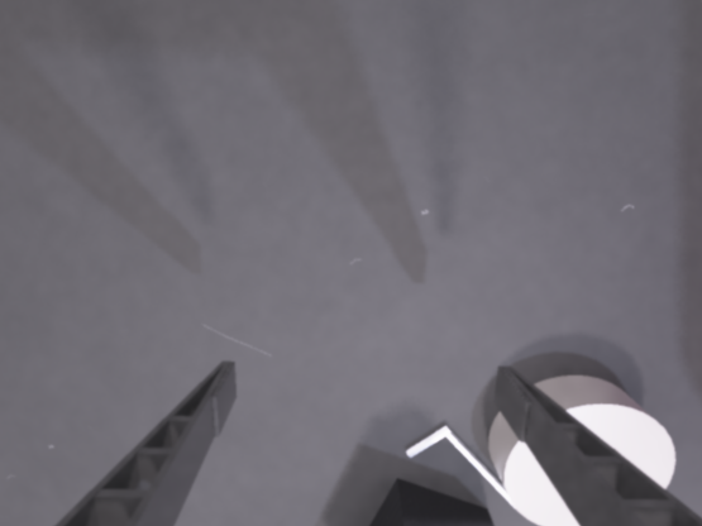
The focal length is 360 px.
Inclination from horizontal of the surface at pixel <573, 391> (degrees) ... 90 deg
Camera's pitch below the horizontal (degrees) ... 71 deg
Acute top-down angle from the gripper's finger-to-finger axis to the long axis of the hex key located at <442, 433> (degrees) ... 48 deg
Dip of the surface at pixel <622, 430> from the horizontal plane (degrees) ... 0 deg
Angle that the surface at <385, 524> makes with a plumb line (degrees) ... 0 deg
